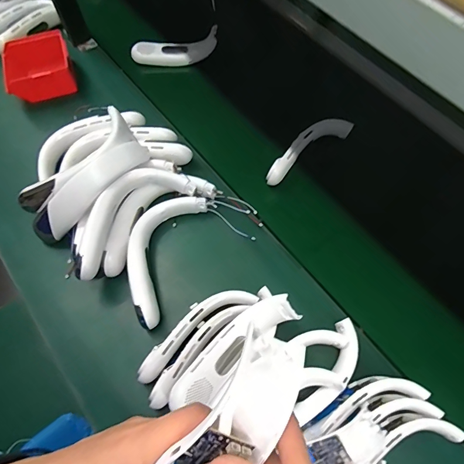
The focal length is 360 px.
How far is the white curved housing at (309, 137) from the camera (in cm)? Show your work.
Edges: (266, 183), (352, 123)
Real size ≈ 19.5 cm
Size in the image = √((352 - 266)² + (183 - 123)²) = 105 px
Depth = focal length · real size / size in the image = 360 · 19.5 / 105 = 66.9 cm
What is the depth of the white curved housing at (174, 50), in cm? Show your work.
Edges: (132, 60), (217, 40)
Real size ≈ 19.0 cm
Size in the image = √((217 - 132)² + (60 - 40)²) = 87 px
Depth = focal length · real size / size in the image = 360 · 19.0 / 87 = 78.6 cm
